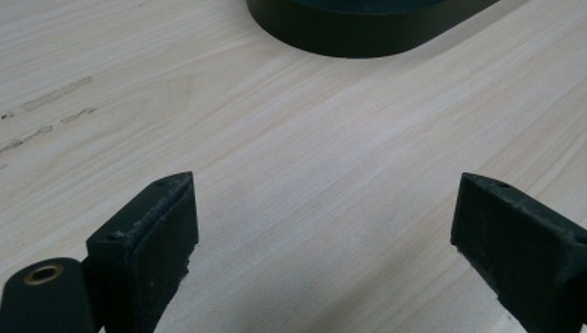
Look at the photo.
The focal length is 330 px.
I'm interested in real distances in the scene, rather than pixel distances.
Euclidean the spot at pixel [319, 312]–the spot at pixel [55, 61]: 9 inches
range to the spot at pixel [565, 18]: 9 inches
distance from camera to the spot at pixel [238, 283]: 5 inches
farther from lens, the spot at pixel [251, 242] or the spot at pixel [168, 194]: The spot at pixel [251, 242]
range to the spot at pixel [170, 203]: 3 inches
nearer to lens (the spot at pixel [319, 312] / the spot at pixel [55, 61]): The spot at pixel [319, 312]
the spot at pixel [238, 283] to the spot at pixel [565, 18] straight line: 11 inches
